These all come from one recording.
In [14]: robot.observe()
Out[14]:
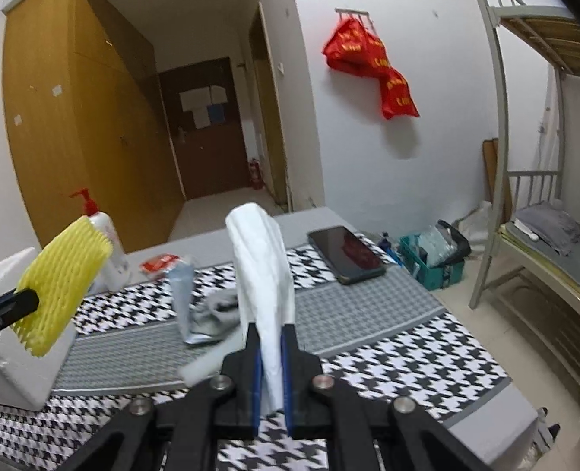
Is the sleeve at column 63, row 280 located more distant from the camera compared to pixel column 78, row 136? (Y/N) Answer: N
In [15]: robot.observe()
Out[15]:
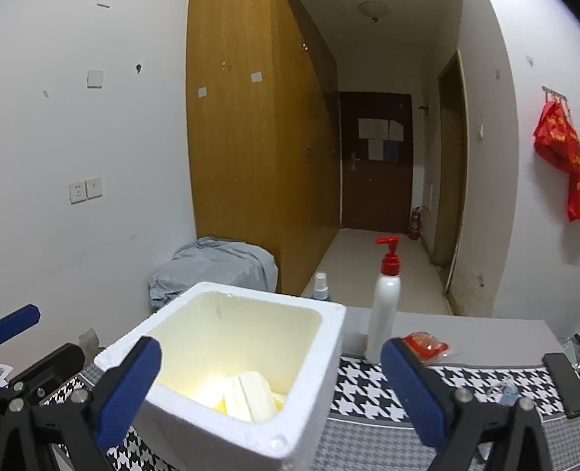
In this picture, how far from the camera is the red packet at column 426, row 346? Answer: 14.5 inches
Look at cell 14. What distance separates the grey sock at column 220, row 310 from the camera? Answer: 11.3 inches
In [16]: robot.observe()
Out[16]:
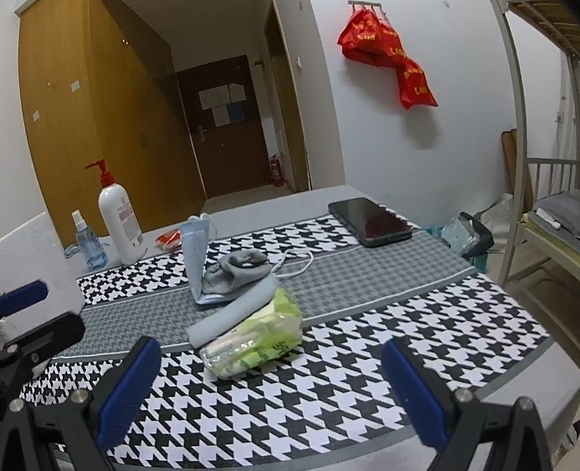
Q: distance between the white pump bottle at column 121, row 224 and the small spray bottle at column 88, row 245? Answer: 4.7 inches
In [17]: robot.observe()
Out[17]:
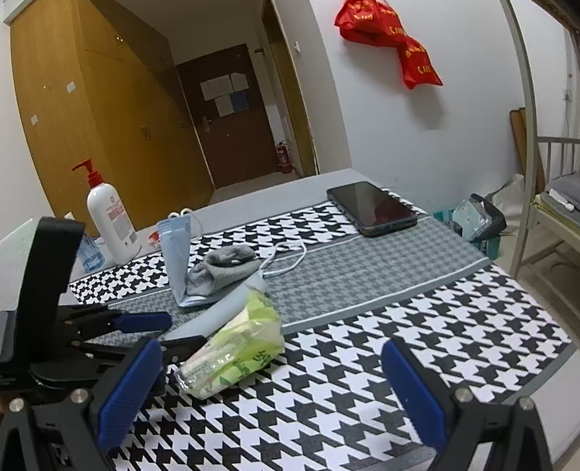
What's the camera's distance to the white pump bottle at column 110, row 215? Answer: 14.7 inches
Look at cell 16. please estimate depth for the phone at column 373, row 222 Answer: 14.8 inches
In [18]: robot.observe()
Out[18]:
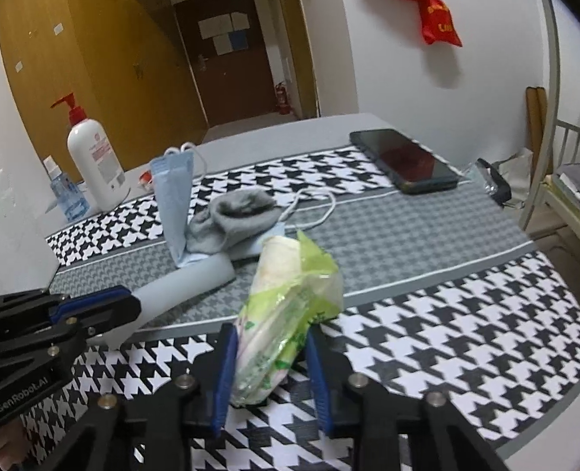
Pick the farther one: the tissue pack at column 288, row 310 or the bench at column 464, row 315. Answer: The bench
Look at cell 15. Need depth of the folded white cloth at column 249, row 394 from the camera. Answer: 10.8 inches
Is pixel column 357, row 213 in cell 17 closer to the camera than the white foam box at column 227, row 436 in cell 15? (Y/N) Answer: N
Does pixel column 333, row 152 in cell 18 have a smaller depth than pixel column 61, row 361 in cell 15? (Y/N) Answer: N
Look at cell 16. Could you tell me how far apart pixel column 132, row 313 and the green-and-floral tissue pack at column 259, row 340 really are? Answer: 8.1 inches
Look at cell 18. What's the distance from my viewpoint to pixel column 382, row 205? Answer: 9.4 inches
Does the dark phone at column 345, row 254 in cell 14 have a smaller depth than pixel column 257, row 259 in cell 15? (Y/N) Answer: Y
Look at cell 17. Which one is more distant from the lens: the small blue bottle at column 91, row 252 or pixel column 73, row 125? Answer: Pixel column 73, row 125
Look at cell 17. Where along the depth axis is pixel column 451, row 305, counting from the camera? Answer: 7.2 inches
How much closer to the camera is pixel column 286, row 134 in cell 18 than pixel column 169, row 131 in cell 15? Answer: 36.6 inches
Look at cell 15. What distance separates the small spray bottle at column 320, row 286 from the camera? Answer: 16.2 inches
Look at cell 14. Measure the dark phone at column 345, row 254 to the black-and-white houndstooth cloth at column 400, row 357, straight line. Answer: 7.9 inches
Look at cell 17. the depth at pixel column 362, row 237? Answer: 12.0 inches
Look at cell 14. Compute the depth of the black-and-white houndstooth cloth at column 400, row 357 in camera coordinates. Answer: 9.3 inches
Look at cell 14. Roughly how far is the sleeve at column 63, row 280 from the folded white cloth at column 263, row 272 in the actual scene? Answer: 5.6 inches
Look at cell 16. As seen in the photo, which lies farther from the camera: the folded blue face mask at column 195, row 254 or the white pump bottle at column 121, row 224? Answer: The white pump bottle
